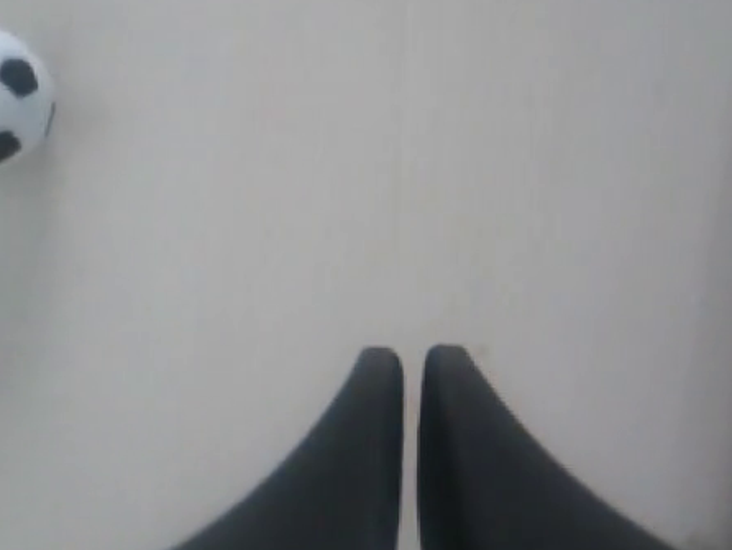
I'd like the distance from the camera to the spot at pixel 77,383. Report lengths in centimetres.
22.0
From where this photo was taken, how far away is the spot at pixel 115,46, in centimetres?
20.8
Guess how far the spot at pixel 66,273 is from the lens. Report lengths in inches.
8.6
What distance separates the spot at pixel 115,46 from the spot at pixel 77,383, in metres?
0.088
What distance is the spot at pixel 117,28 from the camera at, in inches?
8.2
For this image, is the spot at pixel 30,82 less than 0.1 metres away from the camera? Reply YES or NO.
NO
